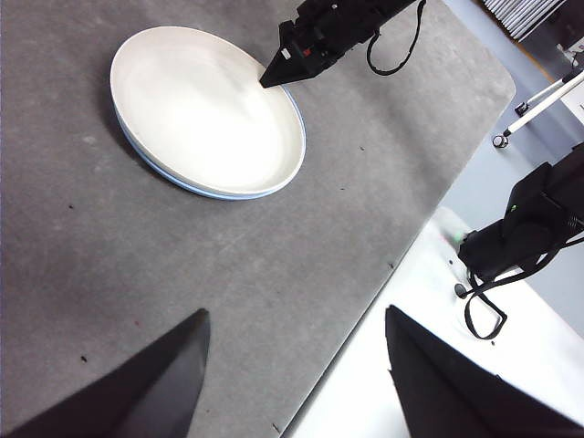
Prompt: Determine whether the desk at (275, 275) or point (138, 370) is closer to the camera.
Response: Point (138, 370)

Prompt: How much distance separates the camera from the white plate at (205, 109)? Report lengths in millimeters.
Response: 446 millimeters

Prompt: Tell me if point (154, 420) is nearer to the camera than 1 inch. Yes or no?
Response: No

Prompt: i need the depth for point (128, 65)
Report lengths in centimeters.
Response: 40.3 centimeters

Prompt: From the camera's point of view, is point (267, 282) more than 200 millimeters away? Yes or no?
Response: Yes

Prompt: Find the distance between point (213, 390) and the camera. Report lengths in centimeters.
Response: 33.3 centimeters

